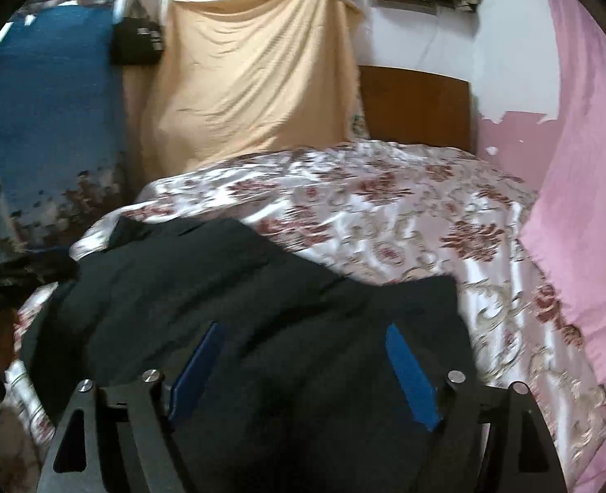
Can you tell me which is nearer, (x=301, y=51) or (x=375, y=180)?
(x=375, y=180)

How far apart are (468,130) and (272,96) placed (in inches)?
45.71

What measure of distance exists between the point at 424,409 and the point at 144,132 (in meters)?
1.532

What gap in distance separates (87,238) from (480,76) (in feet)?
6.539

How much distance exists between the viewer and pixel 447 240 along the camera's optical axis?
0.461 metres

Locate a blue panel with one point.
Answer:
(45, 115)

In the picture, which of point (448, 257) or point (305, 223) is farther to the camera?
point (305, 223)

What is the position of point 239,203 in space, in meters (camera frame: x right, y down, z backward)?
(-0.146, -0.099, -0.564)

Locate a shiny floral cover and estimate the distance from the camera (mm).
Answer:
(402, 210), 555 mm

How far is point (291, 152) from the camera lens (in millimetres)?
1078

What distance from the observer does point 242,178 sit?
0.737 metres

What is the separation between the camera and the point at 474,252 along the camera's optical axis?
0.405 meters

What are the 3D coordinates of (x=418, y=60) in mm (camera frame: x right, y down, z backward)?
(696, -1140, -1109)

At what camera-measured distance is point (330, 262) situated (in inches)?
16.47

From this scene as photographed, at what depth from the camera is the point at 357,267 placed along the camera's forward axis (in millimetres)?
403

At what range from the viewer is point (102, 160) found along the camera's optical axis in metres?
0.849

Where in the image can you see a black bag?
[135, 41]

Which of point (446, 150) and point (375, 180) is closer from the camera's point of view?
point (375, 180)

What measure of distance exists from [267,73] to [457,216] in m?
1.104

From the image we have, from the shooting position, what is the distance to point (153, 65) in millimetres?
991
